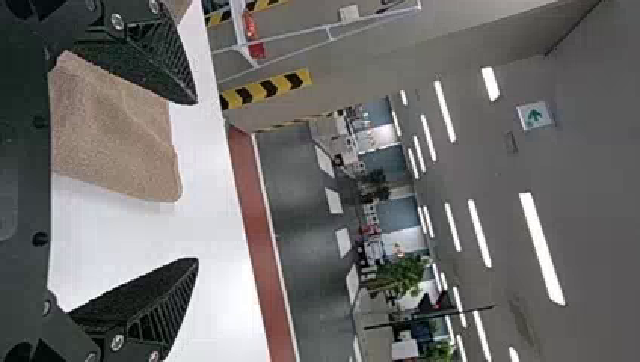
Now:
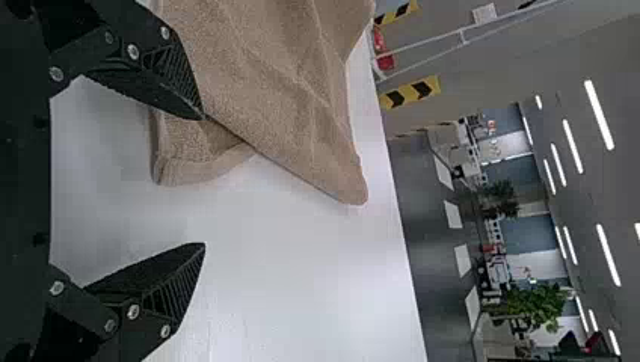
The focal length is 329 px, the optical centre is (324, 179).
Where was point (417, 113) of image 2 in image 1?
[291, 104]
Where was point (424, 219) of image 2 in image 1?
[306, 206]
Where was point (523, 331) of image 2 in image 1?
[394, 298]
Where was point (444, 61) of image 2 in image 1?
[314, 54]
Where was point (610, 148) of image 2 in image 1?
[453, 140]
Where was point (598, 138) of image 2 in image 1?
[444, 130]
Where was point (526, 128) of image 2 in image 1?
[395, 121]
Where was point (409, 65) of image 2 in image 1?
[280, 56]
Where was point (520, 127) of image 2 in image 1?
[390, 120]
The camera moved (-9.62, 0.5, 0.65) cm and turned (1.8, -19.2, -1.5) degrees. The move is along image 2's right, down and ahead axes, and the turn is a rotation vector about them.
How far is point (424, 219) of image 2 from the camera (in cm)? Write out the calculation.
In image 1: (306, 206)
Lens distortion: small
With the camera's turn undone = (306, 206) rotated by (-1.8, 19.2, 1.5) degrees = (418, 219)
Disparity in x = 418 − 424 = -6 px, too small to triangulate
Depth ≈ 455.7 cm
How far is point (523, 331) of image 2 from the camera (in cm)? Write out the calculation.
In image 1: (394, 298)
Lens distortion: small
With the camera's turn undone = (394, 298) rotated by (-1.8, 19.2, 1.5) degrees = (521, 332)
Disparity in x = 521 − 523 = -2 px, too small to triangulate
Depth ≈ 742.4 cm
